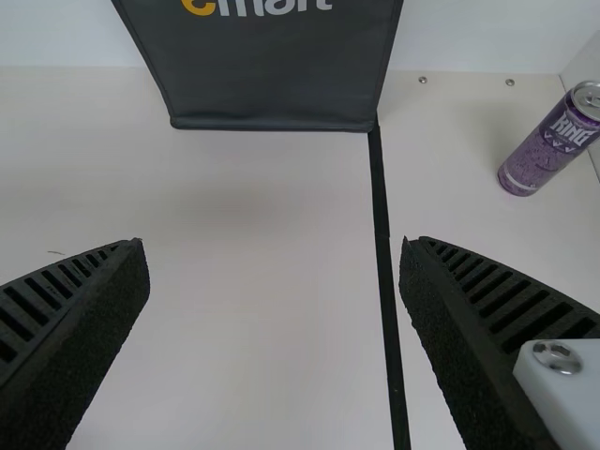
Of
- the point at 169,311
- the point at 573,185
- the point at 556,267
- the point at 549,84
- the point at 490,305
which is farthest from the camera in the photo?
the point at 549,84

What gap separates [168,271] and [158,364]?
4.23 inches

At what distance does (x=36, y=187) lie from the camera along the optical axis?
0.50m

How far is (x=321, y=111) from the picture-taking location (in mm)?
512

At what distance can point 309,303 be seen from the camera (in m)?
0.44

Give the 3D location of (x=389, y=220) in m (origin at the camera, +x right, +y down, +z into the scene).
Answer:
(0.116, -0.005, 0.483)

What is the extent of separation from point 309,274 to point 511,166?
11.84 inches

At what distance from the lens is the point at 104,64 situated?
588mm

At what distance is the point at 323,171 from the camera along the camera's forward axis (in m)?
0.51

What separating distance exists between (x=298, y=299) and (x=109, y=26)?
477 millimetres

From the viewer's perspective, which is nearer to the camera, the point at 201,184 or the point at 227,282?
the point at 227,282

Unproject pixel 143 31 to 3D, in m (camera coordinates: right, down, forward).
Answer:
(-0.173, -0.213, 0.402)

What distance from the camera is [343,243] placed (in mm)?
469

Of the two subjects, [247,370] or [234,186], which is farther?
[234,186]

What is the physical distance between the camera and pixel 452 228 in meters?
0.48

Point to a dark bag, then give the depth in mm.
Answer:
(272, 80), 463 mm

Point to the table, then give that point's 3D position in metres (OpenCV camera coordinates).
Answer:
[252, 301], at (-0.057, 0.091, 0.437)

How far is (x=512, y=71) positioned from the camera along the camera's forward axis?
0.60 meters

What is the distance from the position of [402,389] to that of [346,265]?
0.15 metres
